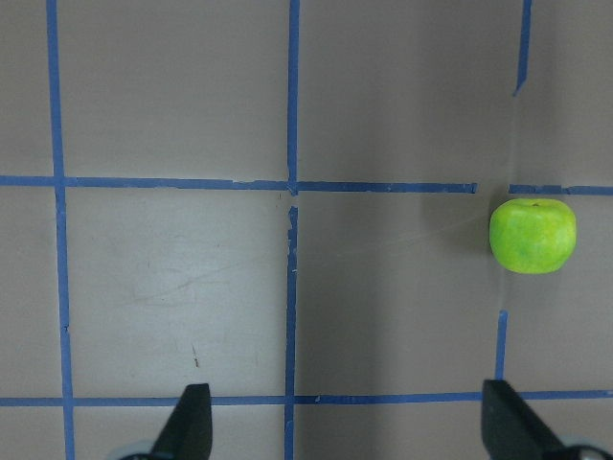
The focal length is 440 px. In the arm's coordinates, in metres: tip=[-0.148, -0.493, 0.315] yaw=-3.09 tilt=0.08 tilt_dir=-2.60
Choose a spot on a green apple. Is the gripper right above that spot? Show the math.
Green apple: at (533, 232)
Where the gripper would land: (301, 263)
Gap right in the image ≈ 0.215 m
Gap up in the image ≈ 0.033 m
Image right, in the arm's axes = (cos(yaw), sin(yaw)) = (cos(-3.09), sin(-3.09)) = (-0.999, -0.052)
Image up, in the arm's axes = (-sin(yaw), cos(yaw)) = (0.052, -0.999)
Move = gap right · image right + gap up · image up = 0.215 · (-0.999, -0.052) + 0.033 · (0.052, -0.999) = (-0.213, -0.044) m
New position = tip + move = (-0.148, -0.493) + (-0.213, -0.044) = (-0.361, -0.537) m
Distance to move = √((-0.213)² + (-0.044)²) = 0.217 m
Lined up (within 0.02 m)? 0.217 ≥ 0.02, so no
